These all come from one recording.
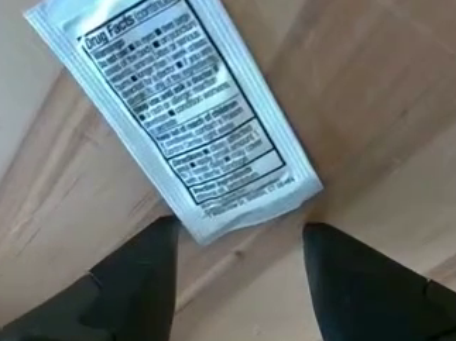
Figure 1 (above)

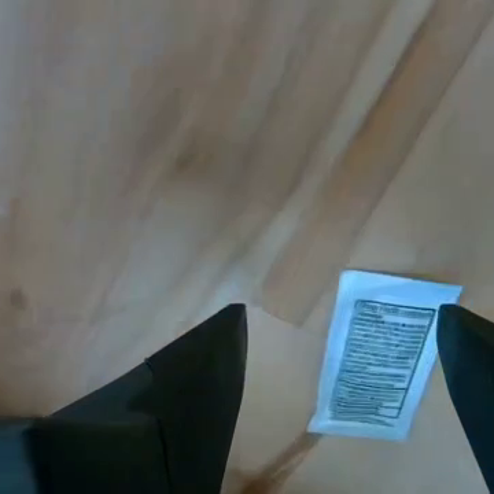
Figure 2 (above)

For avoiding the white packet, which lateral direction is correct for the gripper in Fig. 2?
Left
